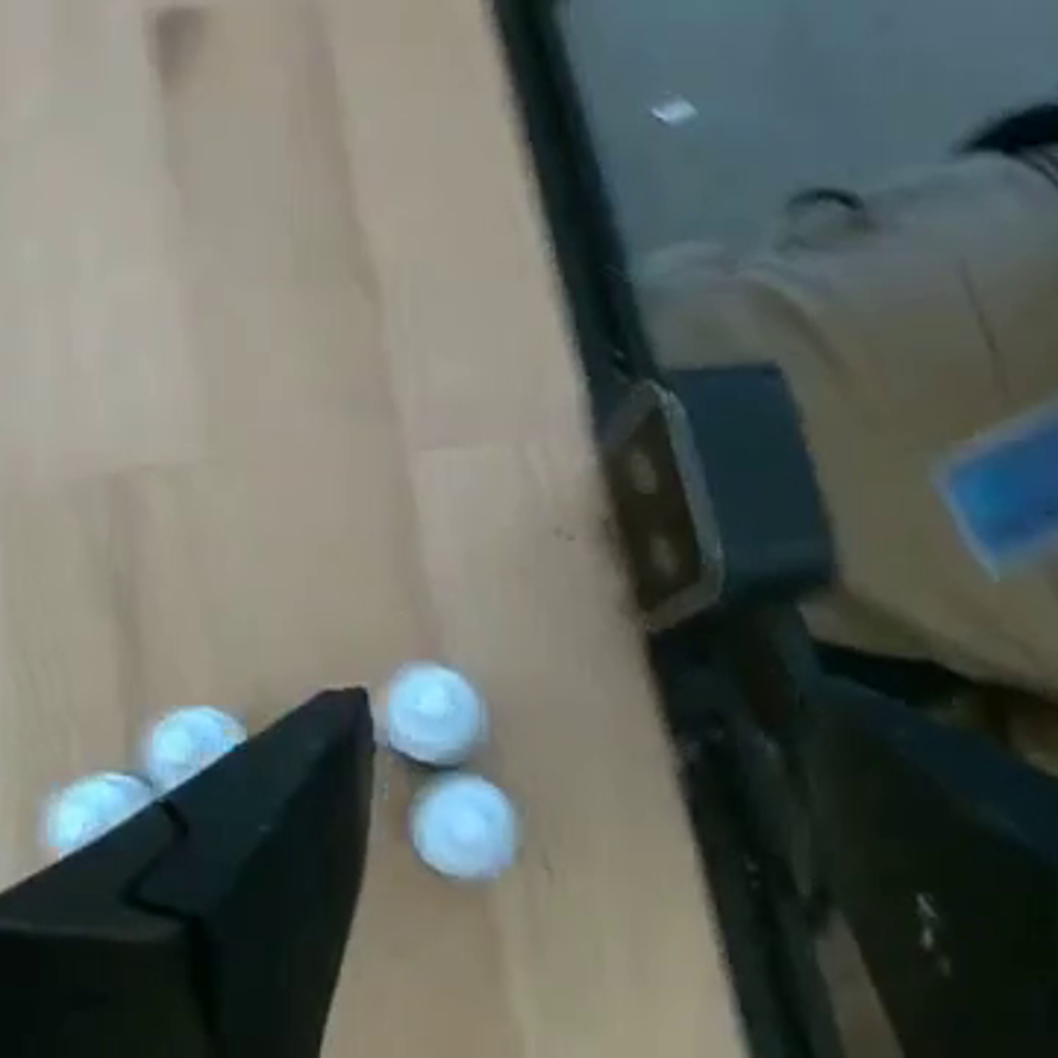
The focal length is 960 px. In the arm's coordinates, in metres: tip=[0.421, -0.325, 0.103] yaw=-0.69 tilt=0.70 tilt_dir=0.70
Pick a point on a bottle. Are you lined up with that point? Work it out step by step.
Bottle: at (433, 703)
Where the gripper would land if it went straight down: (471, 785)
Offset right in the image ≈ -0.013 m
Offset up in the image ≈ 0.009 m
Image right, in the arm's axes = (cos(yaw), sin(yaw)) = (cos(-0.69), sin(-0.69)) = (0.771, -0.637)
Image up, in the arm's axes = (-sin(yaw), cos(yaw)) = (0.637, 0.771)
Move = offset right · image right + offset up · image up = -0.013 · (0.771, -0.637) + 0.009 · (0.637, 0.771) = (-0.004, 0.015) m
New position = tip + move = (0.421, -0.325) + (-0.004, 0.015) = (0.417, -0.310) m
Length of the move = √((-0.004)² + 0.015²) = 0.016 m
Lined up (within 0.02 m)? 0.016 < 0.02, so yes
